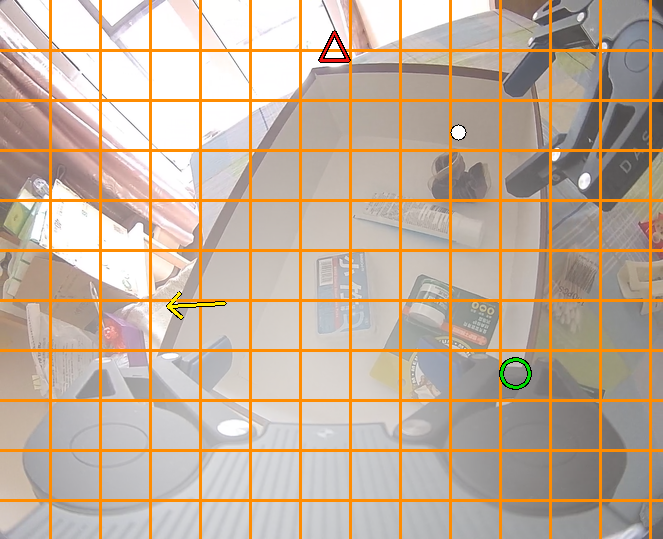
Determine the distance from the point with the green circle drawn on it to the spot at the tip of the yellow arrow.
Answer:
0.857 meters.
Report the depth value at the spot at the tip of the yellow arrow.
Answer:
0.773 meters.
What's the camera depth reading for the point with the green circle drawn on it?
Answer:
0.077 meters.
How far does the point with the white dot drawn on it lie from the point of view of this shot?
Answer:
0.311 meters.
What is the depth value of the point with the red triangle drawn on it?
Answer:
1.444 meters.
